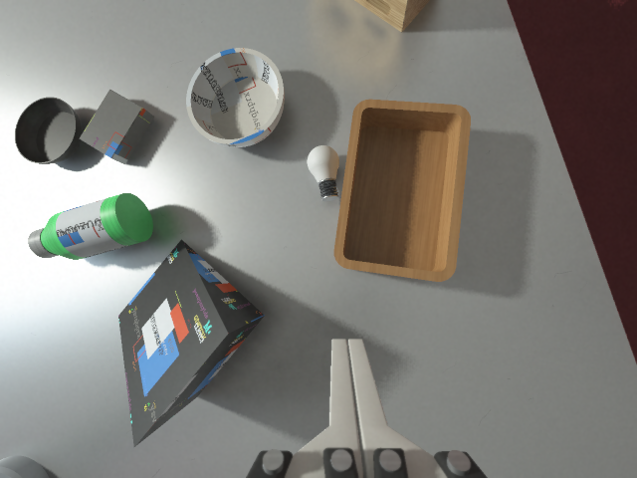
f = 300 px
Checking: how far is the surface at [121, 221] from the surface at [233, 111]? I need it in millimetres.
151
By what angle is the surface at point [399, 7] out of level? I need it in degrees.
90
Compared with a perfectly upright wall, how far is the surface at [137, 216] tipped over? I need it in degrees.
0
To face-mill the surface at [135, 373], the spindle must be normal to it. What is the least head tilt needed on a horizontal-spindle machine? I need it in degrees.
55
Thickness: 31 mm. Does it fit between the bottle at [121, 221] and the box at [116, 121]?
Yep.
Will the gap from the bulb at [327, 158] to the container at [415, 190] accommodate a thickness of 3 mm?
Yep.
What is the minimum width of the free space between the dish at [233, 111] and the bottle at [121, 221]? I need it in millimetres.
90
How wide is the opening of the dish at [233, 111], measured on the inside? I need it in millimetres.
87
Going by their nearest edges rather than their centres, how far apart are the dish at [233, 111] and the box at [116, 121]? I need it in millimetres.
56
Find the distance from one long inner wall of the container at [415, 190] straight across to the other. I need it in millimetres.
81
